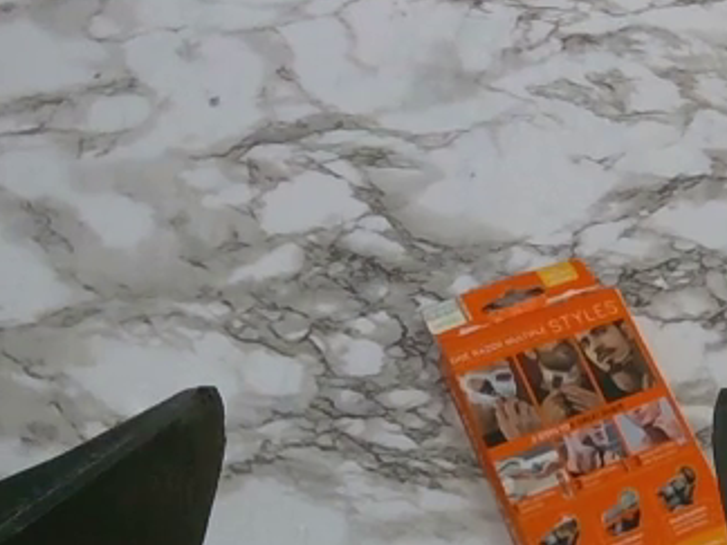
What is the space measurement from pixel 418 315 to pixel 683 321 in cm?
14.6

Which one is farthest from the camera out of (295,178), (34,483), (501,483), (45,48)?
(45,48)

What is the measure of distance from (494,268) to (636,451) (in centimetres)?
13.1

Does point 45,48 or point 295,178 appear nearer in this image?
point 295,178

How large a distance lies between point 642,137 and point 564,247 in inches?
3.91

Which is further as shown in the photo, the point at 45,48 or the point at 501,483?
the point at 45,48

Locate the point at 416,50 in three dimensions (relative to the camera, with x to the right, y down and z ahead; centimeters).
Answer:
(3.4, -14.0, 56.0)

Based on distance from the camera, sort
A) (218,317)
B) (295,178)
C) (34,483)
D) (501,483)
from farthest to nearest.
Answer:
1. (295,178)
2. (218,317)
3. (501,483)
4. (34,483)

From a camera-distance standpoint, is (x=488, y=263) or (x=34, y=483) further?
(x=488, y=263)

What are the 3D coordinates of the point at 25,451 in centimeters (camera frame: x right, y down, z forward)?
(-15.6, 8.4, 43.6)

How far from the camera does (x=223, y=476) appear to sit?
428 millimetres

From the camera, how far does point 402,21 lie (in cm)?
57.2

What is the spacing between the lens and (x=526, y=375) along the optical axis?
42.3 centimetres

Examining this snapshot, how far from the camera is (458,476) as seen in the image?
16.75 inches

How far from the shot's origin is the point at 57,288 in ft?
1.569

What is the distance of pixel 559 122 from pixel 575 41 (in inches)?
2.75

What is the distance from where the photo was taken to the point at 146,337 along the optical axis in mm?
464

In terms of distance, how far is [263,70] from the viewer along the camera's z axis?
551 mm

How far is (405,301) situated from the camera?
1.552 ft

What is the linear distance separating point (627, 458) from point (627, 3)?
33.1 cm

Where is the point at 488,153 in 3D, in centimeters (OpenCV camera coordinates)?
(7.5, -7.1, 52.0)

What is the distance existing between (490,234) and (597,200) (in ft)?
0.228

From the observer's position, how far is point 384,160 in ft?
1.701
